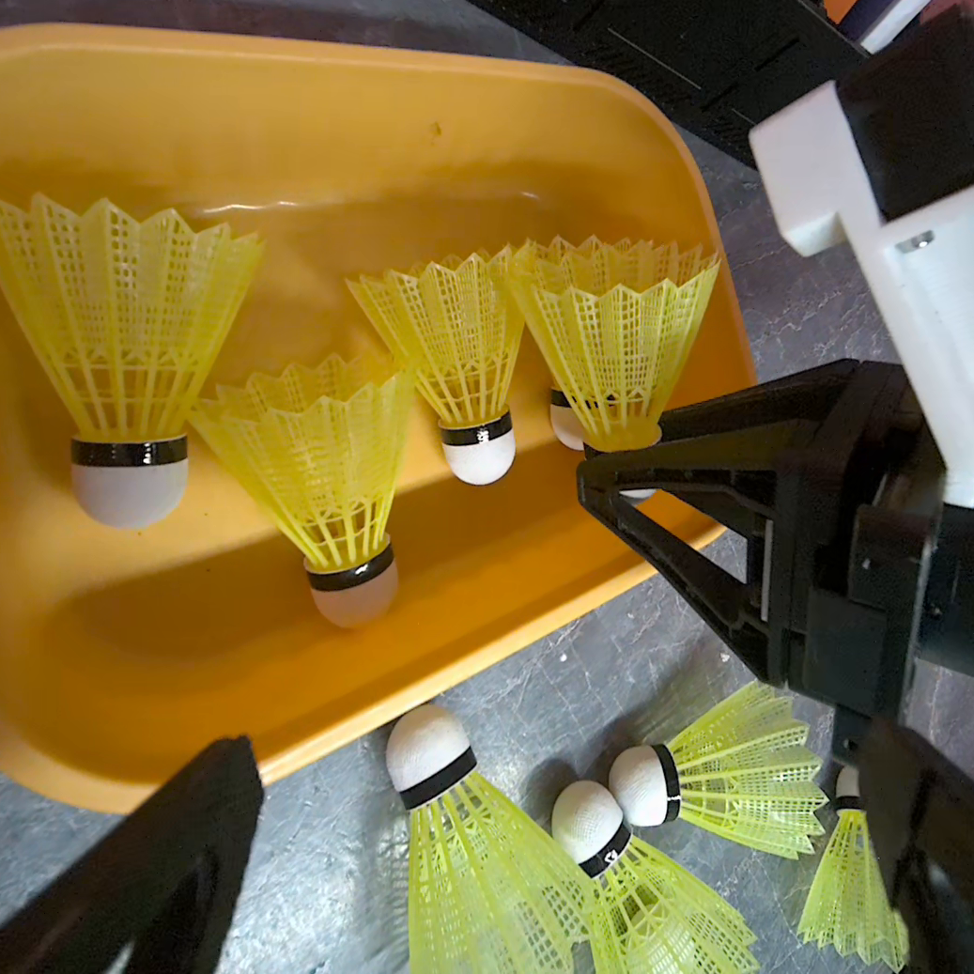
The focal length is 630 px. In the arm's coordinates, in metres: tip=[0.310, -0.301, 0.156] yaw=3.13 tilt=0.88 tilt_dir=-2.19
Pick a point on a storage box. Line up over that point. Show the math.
Storage box: at (274, 101)
Spot straight below the gripper: (379, 678)
Offset right in the image: about -0.037 m
Offset up in the image: about 0.147 m
Image right, in the arm's axes = (cos(yaw), sin(yaw)) = (cos(3.13), sin(3.13)) = (-1.000, 0.012)
Image up, in the arm's axes = (-sin(yaw), cos(yaw)) = (-0.012, -1.000)
Move = offset right * image right + offset up * image up = -0.037 * (-1.000, 0.012) + 0.147 * (-0.012, -1.000) = (0.035, -0.147) m
Goal = tip + move = (0.310, -0.301) + (0.035, -0.147) = (0.345, -0.448) m
Distance to move = sqrt(0.035^2 + (-0.147)^2) = 0.151 m
Lined up before the move (within 0.02 m)? 0.151 >= 0.02, so no
